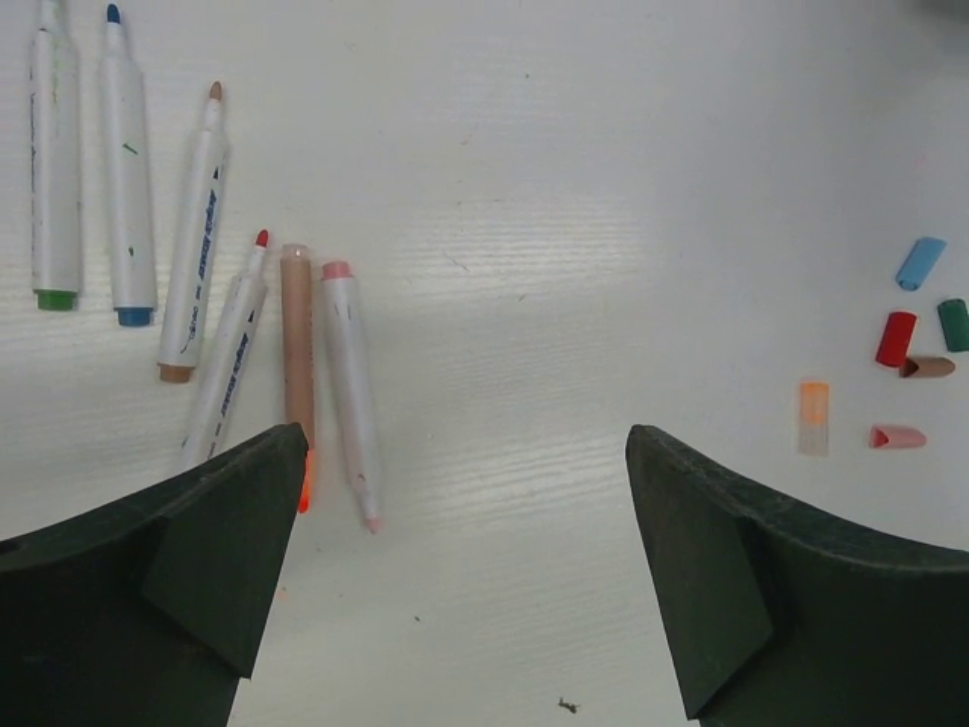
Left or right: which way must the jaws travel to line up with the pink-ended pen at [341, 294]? left
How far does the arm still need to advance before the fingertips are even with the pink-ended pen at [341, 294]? around 8.9 cm
